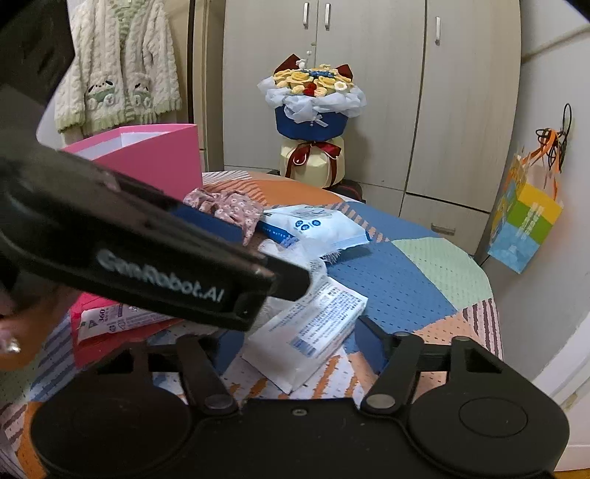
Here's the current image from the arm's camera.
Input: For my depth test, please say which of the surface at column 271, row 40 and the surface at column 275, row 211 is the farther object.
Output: surface at column 271, row 40
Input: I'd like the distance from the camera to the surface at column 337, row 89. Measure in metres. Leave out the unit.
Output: 0.570
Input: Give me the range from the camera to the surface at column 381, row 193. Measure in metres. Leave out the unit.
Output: 0.921
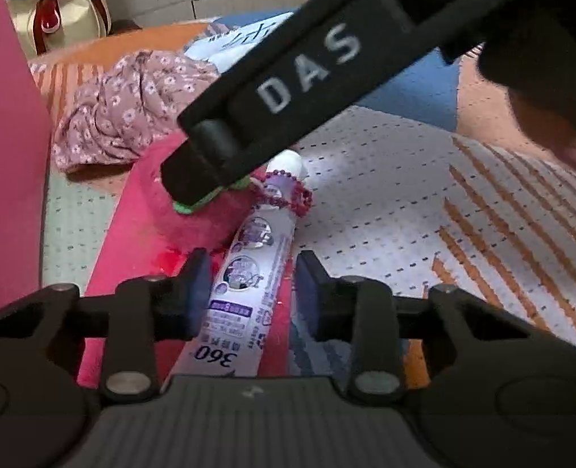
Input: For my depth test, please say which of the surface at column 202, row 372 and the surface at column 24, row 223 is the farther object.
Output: surface at column 24, row 223
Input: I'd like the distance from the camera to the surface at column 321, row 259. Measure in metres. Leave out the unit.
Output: 0.186
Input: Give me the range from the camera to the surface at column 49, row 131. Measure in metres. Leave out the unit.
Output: 0.247
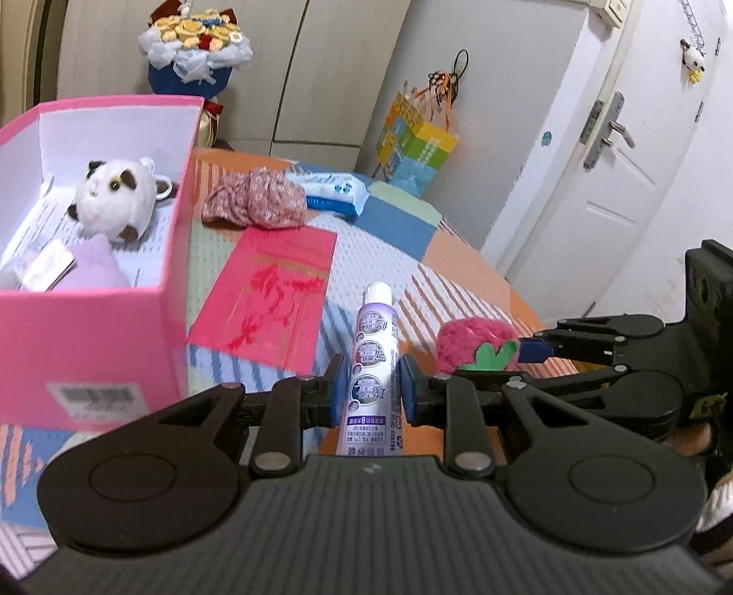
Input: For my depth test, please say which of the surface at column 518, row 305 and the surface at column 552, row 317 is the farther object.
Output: surface at column 552, row 317
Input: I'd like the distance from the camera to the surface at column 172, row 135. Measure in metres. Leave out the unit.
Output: 0.286
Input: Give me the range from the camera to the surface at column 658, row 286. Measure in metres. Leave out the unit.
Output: 1.091
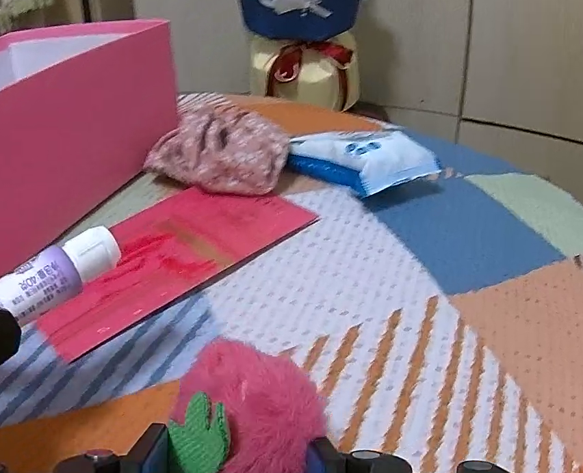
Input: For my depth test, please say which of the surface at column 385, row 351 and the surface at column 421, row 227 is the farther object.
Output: surface at column 421, row 227
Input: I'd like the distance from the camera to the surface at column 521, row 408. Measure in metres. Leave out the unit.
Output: 0.207
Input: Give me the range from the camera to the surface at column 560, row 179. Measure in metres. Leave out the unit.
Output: 1.028
